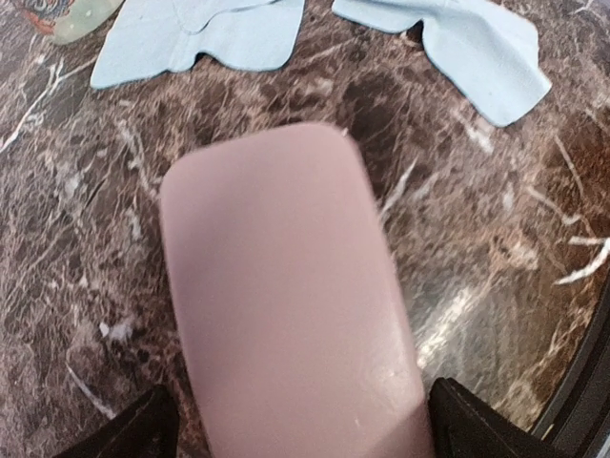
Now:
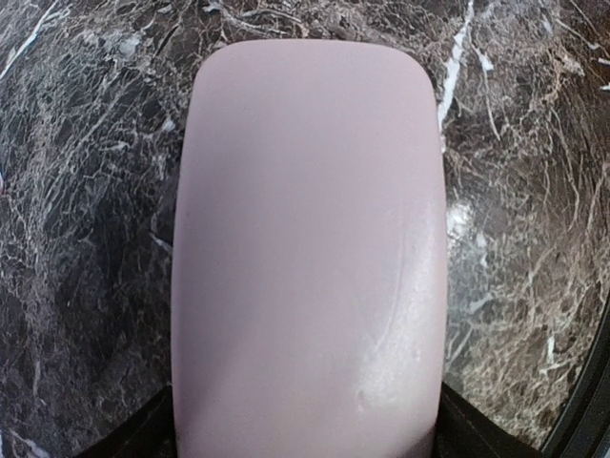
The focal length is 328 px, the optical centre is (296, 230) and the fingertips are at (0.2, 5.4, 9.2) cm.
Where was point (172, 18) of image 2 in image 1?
[104, 167]
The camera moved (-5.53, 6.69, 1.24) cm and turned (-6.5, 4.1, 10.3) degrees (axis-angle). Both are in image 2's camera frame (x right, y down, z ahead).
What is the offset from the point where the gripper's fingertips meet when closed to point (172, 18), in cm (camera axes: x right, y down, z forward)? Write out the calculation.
Match in image 1: (104, 167)
Lens distortion: too large to triangulate
Estimated depth ~ 11.9 cm
Right of the camera ~ -5.6 cm
Down from the camera ~ -9.5 cm
From the fingertips = (right, down, depth) - fingertips = (-5.6, -9.5, 11.9) - (0.2, 5.4, 9.2) = (-5.8, -14.9, 2.7) cm
Would the fingertips close on that exact spot? no
